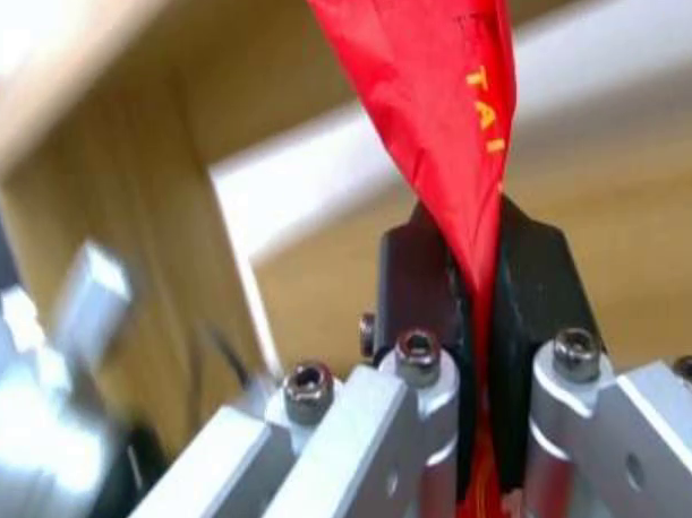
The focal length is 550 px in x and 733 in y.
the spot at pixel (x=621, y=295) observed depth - 30.6 centimeters
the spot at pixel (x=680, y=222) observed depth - 27.2 centimeters
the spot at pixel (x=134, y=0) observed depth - 51.3 centimeters
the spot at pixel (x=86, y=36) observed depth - 58.6 centimeters
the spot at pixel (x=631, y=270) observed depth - 29.8 centimeters
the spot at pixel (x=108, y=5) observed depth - 54.1 centimeters
